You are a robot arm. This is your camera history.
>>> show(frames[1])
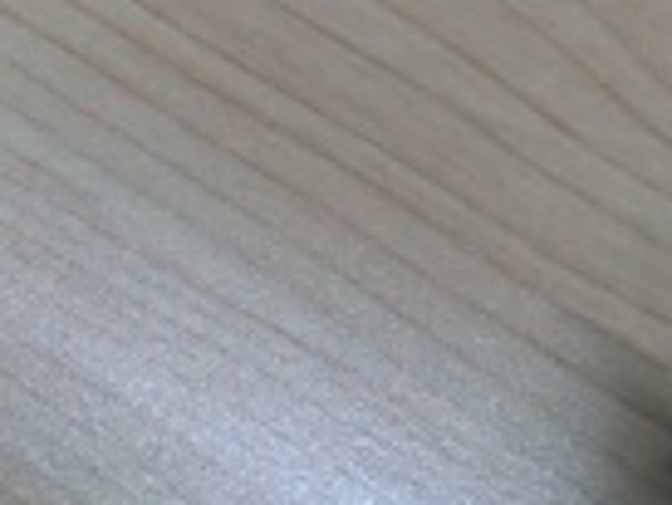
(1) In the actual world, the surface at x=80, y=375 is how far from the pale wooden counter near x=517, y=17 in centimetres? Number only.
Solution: 6.9
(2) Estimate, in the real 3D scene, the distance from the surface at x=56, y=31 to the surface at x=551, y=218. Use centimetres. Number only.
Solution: 6.1
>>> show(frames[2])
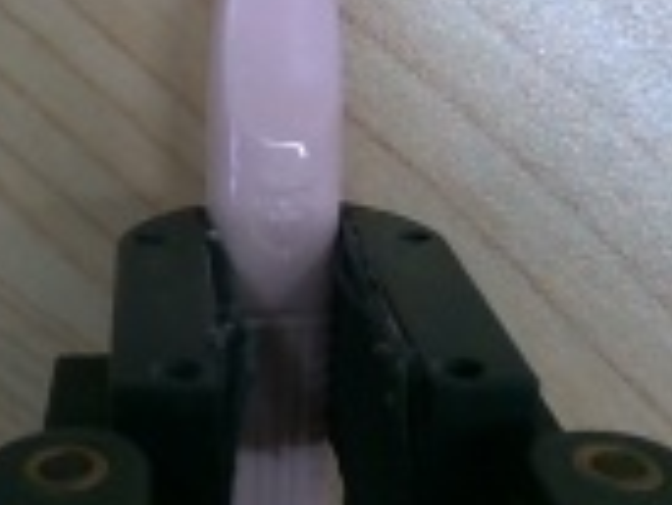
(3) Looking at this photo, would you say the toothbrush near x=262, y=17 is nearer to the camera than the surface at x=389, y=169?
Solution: yes
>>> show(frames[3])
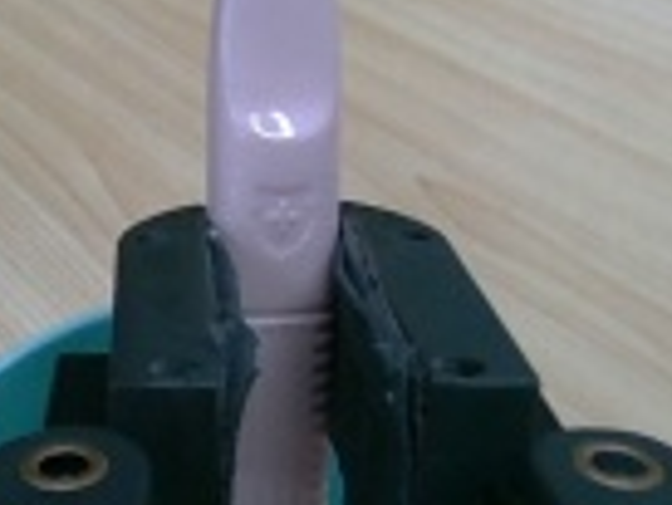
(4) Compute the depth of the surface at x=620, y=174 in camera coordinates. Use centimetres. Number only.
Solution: 30.5
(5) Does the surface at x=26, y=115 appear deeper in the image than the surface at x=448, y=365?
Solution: yes
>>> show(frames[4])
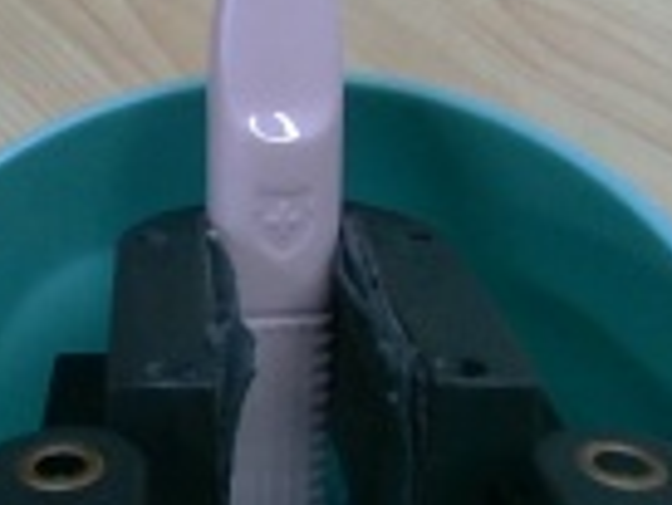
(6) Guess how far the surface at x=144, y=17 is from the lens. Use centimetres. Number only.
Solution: 26.3
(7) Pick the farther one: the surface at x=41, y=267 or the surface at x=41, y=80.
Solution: surface at x=41, y=80
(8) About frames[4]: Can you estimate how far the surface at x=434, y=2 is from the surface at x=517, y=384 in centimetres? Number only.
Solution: 19.9
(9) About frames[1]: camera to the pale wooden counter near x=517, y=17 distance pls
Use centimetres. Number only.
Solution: 13.4
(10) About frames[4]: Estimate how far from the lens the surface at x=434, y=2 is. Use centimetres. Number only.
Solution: 26.1
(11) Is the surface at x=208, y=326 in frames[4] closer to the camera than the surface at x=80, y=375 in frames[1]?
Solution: yes
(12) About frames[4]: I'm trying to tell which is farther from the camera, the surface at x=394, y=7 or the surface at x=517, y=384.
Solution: surface at x=394, y=7
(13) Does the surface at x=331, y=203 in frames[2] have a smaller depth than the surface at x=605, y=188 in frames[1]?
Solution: yes
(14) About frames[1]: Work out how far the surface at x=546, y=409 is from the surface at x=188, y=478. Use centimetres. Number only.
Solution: 3.6
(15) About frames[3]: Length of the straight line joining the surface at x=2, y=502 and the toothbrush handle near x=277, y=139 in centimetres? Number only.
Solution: 3.6
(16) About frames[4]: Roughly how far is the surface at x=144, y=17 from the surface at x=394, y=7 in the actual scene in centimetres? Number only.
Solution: 6.2
